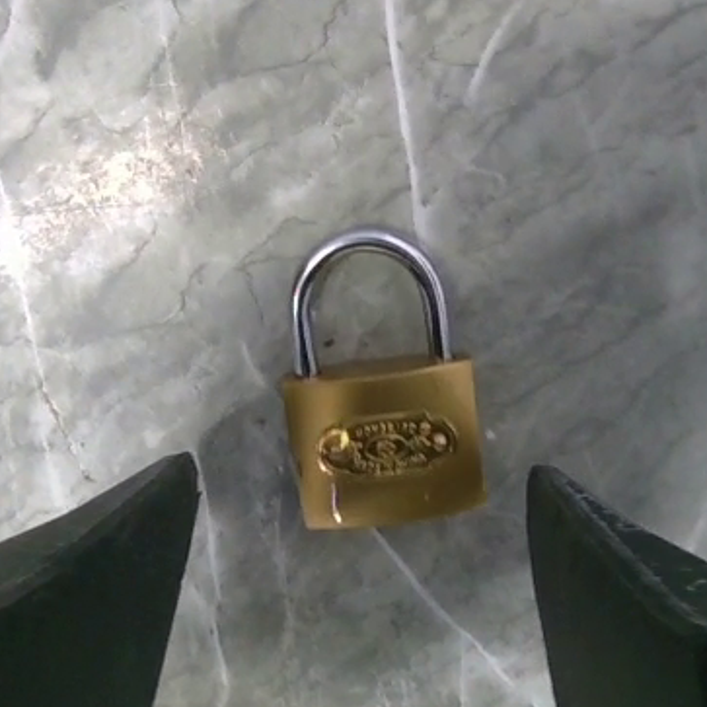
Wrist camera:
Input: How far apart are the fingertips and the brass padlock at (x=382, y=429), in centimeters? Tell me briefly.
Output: Right now, the brass padlock at (x=382, y=429) is 1.1cm from the gripper tips.
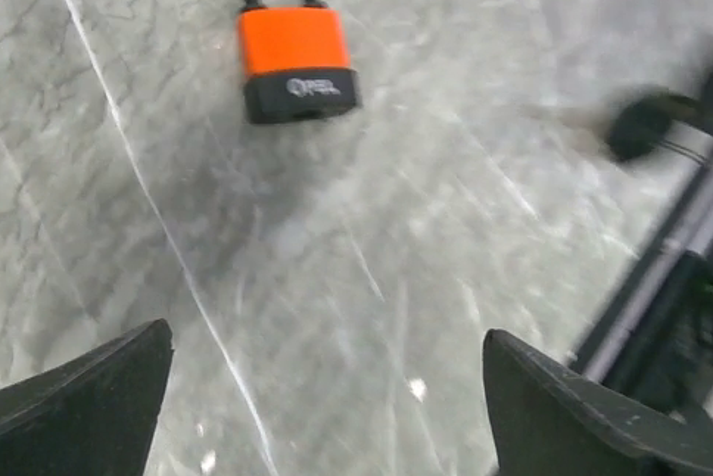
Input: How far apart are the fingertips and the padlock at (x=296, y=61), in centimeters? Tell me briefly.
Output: Right now, the padlock at (x=296, y=61) is 12.7cm from the gripper tips.
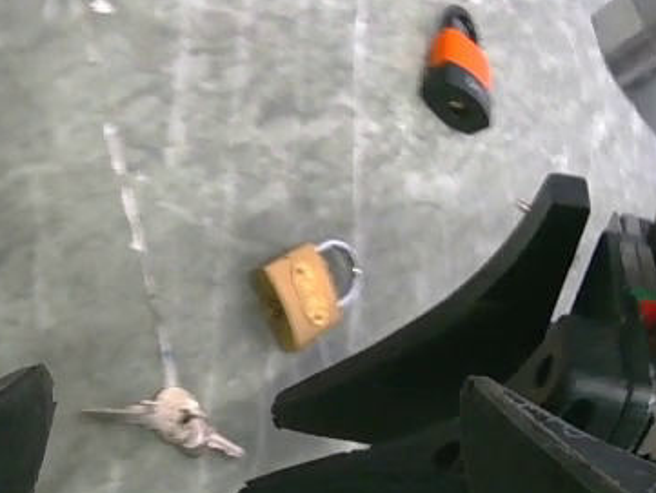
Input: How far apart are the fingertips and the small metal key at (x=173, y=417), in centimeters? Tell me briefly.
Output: Right now, the small metal key at (x=173, y=417) is 11.0cm from the gripper tips.
